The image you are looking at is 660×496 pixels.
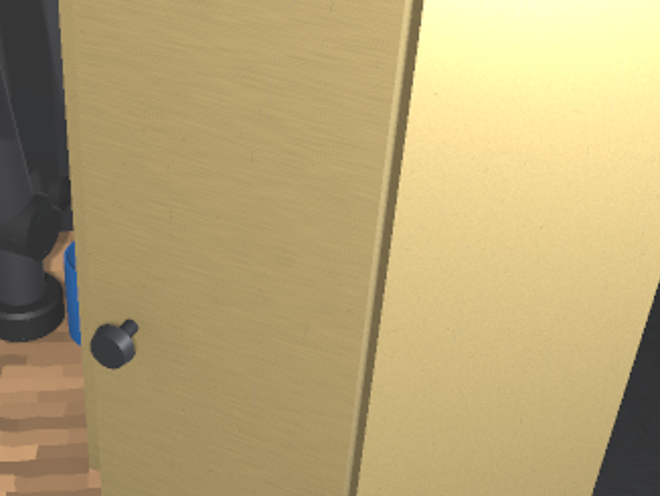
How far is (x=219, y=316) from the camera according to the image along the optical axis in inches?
22.85

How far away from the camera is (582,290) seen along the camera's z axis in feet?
1.99

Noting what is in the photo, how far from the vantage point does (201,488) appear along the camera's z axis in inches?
26.19

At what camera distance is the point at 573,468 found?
71.0 centimetres

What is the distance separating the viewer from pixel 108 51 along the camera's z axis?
1.688ft

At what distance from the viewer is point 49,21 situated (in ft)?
6.40

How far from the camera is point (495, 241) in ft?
1.82

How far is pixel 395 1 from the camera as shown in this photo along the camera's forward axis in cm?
44.4
